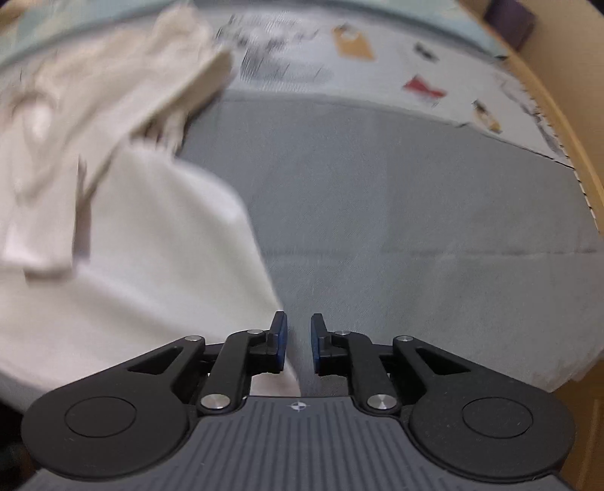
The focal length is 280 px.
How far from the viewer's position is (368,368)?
7.2 centimetres

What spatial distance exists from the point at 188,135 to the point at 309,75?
18.4 centimetres

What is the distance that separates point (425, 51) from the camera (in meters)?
0.425

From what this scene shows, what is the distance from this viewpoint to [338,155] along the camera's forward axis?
0.273 meters

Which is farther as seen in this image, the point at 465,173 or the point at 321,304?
the point at 465,173

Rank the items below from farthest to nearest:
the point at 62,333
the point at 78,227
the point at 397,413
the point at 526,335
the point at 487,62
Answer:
the point at 487,62
the point at 526,335
the point at 78,227
the point at 62,333
the point at 397,413

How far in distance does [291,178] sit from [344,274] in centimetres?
9.9

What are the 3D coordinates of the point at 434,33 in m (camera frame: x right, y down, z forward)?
(0.349, -0.567, 0.497)

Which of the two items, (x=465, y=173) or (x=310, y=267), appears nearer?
(x=310, y=267)

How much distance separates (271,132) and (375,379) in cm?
26.4

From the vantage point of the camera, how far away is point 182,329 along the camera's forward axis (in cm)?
18.6

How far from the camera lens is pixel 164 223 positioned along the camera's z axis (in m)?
0.211

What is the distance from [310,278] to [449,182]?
0.671 feet

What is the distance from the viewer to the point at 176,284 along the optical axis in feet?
0.658

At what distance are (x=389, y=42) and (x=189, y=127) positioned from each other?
421 millimetres

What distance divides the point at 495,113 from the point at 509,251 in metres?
0.311

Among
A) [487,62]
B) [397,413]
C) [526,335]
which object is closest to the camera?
[397,413]

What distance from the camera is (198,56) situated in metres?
0.259

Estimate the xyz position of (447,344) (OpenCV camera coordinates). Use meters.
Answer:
(0.131, 0.080, 0.215)

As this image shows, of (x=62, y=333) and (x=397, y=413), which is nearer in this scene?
(x=397, y=413)

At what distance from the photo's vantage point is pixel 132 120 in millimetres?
225

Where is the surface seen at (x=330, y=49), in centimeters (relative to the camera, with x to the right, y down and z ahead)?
(5.0, -32.4, 36.2)

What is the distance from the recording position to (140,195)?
0.213 metres
